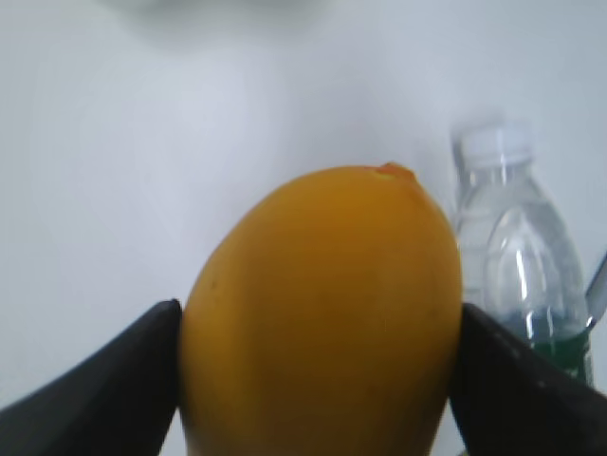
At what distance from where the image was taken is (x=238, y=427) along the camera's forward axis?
0.09 m

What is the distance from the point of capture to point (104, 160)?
0.24 m

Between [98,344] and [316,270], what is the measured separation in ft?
0.68

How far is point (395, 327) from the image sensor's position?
89 millimetres

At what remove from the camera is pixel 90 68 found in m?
0.24

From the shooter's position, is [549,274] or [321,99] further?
[321,99]

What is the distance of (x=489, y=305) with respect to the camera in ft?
0.72

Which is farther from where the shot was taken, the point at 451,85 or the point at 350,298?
the point at 451,85

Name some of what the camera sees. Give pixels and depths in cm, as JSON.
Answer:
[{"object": "mango", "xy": [322, 313], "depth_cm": 8.7}]

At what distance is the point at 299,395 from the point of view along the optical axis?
0.09m

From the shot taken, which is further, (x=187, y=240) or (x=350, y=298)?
(x=187, y=240)

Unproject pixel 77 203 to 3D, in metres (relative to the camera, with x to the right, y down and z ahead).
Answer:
(-0.117, -0.004, 0.244)

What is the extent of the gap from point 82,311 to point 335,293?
0.21 meters

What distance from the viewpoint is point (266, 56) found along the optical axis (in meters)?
0.24

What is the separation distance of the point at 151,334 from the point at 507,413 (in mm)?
71

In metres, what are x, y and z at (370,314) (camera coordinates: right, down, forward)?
(0.013, 0.019, 0.088)

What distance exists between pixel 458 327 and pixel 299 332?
0.04 m

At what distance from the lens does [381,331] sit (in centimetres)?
8.8
